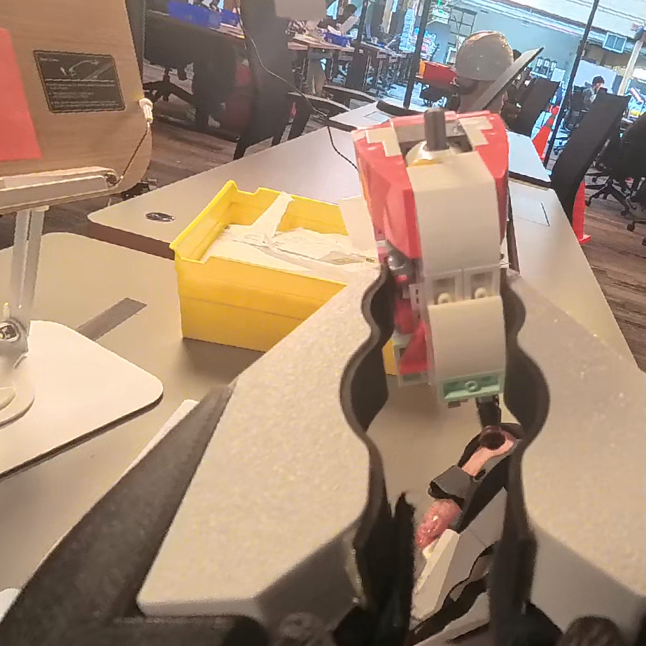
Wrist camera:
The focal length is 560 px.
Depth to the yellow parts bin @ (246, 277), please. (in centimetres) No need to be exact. 55 cm
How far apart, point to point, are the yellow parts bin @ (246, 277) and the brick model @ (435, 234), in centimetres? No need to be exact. 44 cm
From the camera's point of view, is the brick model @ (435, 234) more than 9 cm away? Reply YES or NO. YES
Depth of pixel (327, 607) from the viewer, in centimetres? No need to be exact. 7 cm
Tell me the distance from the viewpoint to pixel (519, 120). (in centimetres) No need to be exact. 391 cm
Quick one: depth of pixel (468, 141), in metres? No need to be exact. 0.12 m
